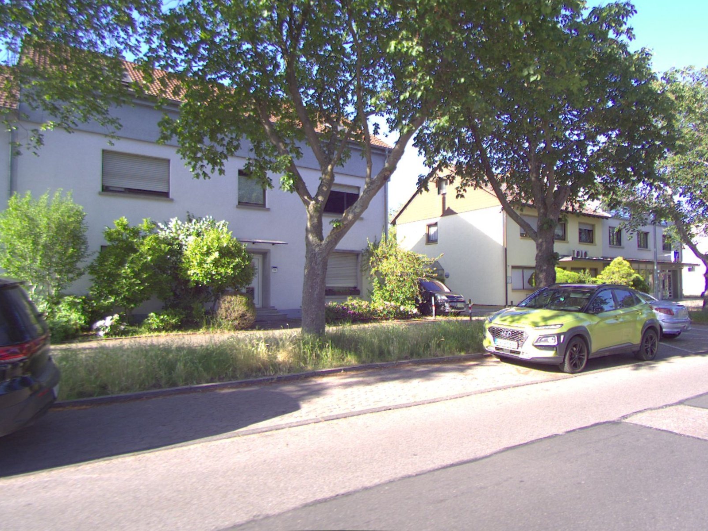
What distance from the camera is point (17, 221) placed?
10828 mm

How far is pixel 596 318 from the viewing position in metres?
8.43

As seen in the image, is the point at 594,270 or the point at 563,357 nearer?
the point at 563,357

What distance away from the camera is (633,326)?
9.14 metres

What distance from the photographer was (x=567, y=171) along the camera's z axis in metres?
12.3

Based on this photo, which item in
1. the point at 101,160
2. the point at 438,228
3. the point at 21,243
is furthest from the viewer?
the point at 438,228

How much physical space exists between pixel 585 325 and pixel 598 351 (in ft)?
6.19

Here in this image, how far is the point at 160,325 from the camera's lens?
12107 mm

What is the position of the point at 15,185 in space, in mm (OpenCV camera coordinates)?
(-9739, -2218, 12291)

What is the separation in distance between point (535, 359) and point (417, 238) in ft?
72.6

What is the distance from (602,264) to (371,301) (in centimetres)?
1847

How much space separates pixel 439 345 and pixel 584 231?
88.9ft

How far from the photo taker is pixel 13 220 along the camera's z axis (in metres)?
10.7

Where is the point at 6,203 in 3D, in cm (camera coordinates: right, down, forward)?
(-988, -169, 1212)

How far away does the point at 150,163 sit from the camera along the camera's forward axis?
47.8ft

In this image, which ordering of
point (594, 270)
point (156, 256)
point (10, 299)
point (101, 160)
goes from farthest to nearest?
point (594, 270) → point (101, 160) → point (156, 256) → point (10, 299)

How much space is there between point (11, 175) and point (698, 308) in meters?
24.9

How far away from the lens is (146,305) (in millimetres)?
14230

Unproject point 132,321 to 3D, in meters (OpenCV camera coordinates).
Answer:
(-6.89, 1.66, 13.31)

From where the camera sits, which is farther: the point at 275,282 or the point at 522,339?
the point at 275,282

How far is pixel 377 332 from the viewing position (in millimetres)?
9443

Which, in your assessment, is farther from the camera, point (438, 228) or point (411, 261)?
point (438, 228)

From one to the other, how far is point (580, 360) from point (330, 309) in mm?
9544
